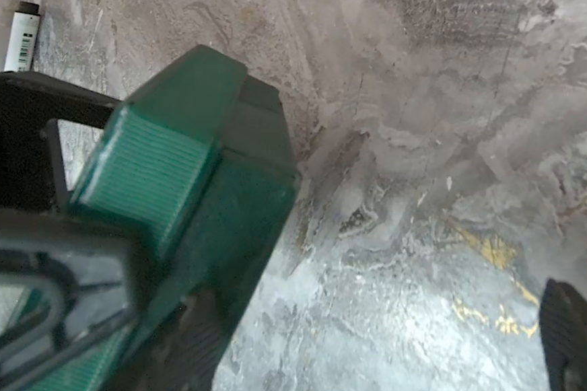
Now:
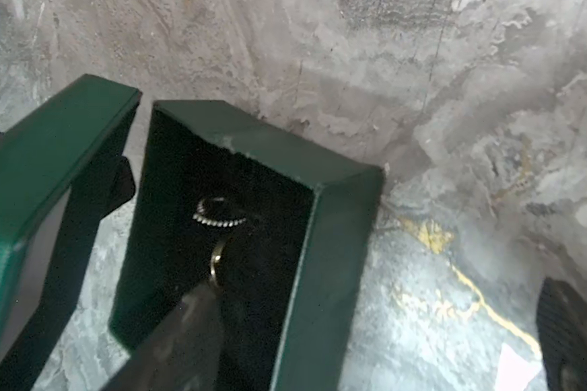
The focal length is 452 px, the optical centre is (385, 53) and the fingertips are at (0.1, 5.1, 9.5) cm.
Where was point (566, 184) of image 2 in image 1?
out of view
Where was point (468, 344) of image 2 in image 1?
[532, 360]
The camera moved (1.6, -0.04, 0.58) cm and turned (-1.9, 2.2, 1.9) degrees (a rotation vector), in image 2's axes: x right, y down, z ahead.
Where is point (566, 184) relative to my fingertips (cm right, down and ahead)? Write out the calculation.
Match in image 1: out of view, so can't triangulate
Estimated depth: about 11.8 cm
Right of the camera: about 4.7 cm
Down from the camera: about 3.2 cm
From the fingertips = (right, down, depth) - fingertips = (4.7, 3.2, 11.8) - (0.1, 5.1, 9.5) = (4.6, -1.9, 2.3) cm
Would the fingertips close on that exact spot? no
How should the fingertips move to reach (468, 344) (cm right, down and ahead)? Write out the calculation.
Match in image 1: (532, 360)
Lens distortion: small
With the camera's turn undone = (532, 360) rotated by (1.9, -2.2, -1.9) degrees = (520, 331)
Parallax in x = 520 - 468 = 52 px
Pixels from centre = 520 - 385 = 135 px
Depth = (focal length * move right - pixels from centre * move ahead) / parallax = (452 * 1.6 - 135 * 0.58) / 52 = (723.2 - 78.3) / 52 = 644.9 / 52 = 12.4 cm
Right of the camera: about 2.3 cm
Down from the camera: about 7.5 cm
From the fingertips = (right, down, depth) - fingertips = (2.3, 7.5, 12.4) - (0.1, 5.1, 9.5) = (2.2, 2.4, 2.9) cm
Would the fingertips close on that exact spot? no
